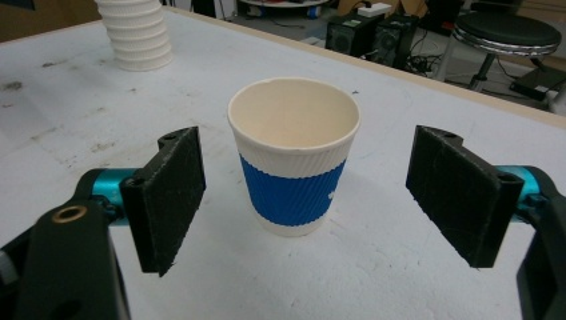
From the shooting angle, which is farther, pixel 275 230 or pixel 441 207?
pixel 275 230

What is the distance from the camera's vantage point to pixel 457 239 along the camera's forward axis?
89 millimetres

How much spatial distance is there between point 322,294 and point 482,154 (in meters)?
0.217

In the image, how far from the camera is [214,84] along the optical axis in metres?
0.379

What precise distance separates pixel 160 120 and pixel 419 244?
277 mm

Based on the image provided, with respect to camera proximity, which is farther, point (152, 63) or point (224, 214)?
point (152, 63)

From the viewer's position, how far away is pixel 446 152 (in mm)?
92

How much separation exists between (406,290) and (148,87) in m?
0.362

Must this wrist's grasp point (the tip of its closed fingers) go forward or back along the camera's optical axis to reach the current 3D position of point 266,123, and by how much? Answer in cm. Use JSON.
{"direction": "forward", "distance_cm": 8.7}

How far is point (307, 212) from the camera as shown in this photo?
7.26 inches

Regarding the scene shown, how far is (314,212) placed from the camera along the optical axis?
0.188 m

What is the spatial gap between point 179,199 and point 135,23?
0.370 meters

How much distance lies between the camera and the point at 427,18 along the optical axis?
2389 millimetres

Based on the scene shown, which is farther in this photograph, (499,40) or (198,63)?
(499,40)

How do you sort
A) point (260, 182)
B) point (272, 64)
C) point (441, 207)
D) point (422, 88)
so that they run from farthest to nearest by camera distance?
point (272, 64) → point (422, 88) → point (260, 182) → point (441, 207)

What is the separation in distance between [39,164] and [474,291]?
0.361 metres

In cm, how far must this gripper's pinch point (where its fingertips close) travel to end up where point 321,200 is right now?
7.2

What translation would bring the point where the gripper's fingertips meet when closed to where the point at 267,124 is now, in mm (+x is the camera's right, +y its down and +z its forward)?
(-19, -33, 88)

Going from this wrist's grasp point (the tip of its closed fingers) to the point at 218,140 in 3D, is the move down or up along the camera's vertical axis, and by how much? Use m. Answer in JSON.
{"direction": "up", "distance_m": 0.028}

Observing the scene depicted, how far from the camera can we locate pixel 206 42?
0.496m

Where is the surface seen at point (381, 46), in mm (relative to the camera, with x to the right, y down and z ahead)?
(540, -627, 1575)

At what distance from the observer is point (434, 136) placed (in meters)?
0.098

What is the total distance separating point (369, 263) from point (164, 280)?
13.4cm

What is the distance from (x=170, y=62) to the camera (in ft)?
1.406

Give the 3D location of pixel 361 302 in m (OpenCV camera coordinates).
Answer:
(0.048, 0.086, 0.176)

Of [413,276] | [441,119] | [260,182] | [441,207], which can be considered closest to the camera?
[441,207]

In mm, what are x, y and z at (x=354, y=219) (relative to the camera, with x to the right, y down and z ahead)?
(55, 45, 221)
